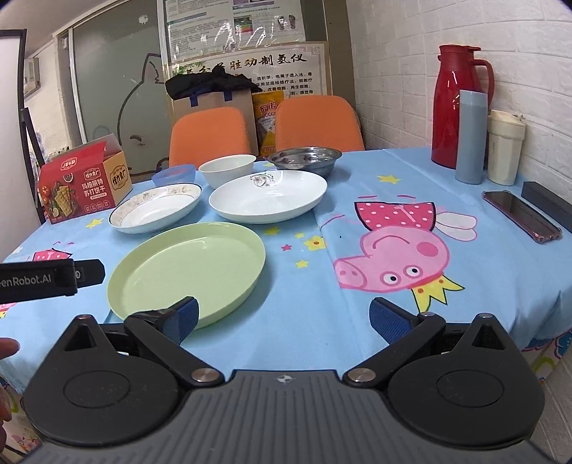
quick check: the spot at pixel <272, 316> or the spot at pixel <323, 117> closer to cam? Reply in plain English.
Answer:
It's the spot at pixel <272, 316>.
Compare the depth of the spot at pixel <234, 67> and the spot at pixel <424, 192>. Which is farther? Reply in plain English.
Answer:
The spot at pixel <234, 67> lies farther out.
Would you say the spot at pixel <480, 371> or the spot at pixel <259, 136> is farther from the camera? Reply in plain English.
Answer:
Looks like the spot at pixel <259, 136>.
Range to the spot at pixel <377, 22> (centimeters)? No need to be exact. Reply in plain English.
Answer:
Estimated at 85 cm.
